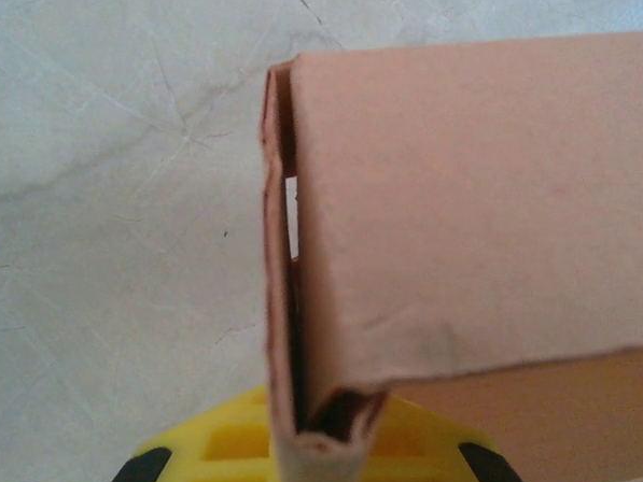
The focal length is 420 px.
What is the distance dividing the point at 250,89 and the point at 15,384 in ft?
0.359

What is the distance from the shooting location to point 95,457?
11.6cm

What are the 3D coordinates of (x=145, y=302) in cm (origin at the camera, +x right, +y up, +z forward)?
(-5.2, -1.8, 12.3)

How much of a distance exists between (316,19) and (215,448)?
5.82 inches

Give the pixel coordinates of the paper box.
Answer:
[477, 218]

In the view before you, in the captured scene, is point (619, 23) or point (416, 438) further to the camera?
point (619, 23)

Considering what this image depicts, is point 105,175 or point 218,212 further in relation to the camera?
point 218,212

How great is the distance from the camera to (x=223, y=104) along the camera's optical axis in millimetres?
136

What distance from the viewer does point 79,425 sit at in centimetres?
11.4

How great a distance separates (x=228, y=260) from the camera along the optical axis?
13.9 cm

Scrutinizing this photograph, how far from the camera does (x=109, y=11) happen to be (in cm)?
11.4

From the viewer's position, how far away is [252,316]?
14.5 centimetres

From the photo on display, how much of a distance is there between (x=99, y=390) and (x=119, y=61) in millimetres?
93

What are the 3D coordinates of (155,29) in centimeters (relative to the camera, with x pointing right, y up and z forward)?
(-4.9, 6.2, 12.2)

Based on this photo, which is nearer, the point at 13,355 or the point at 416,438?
the point at 416,438

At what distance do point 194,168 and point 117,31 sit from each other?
4.3cm

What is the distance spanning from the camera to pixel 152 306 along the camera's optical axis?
0.124 m

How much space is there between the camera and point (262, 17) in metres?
0.143
